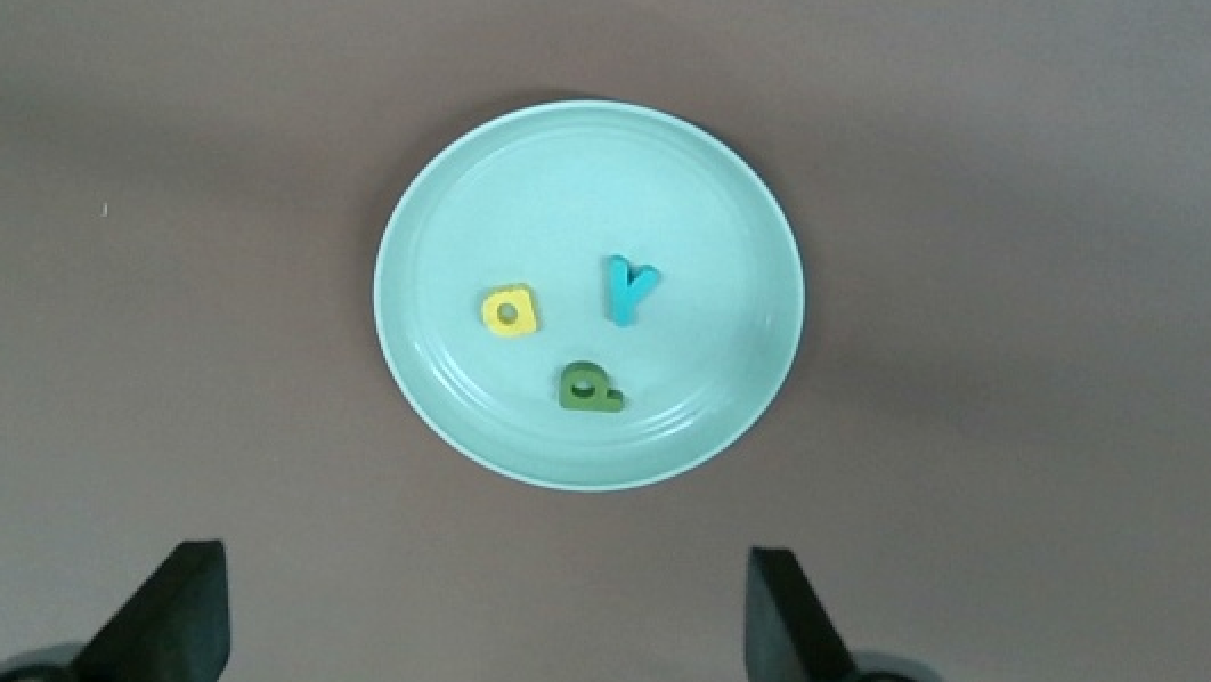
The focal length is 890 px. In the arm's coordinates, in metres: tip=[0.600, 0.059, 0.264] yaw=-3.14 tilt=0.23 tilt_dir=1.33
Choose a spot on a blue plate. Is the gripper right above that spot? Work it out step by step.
Blue plate: pixel (555, 190)
Spot straight below the gripper: (555, 187)
Gap right in the picture ~ 0.000 m
Gap up in the picture ~ -0.001 m
Picture right, in the arm's axes = (cos(yaw), sin(yaw)) = (cos(-3.14), sin(-3.14)) = (-1.000, -0.002)
Picture up, in the arm's axes = (-sin(yaw), cos(yaw)) = (0.002, -1.000)
Move = gap right * picture right + gap up * picture up = 0.000 * (-1.000, -0.002) + (-0.001) * (0.002, -1.000) = (0.000, 0.001) m
Goal = tip + move = (0.600, 0.059) + (0.000, 0.001) = (0.600, 0.060) m
Length of the move = sqrt(0.000**2 + 0.001**2) = 0.001 m
Lined up (within 0.02 m)? 0.001 < 0.02, so yes
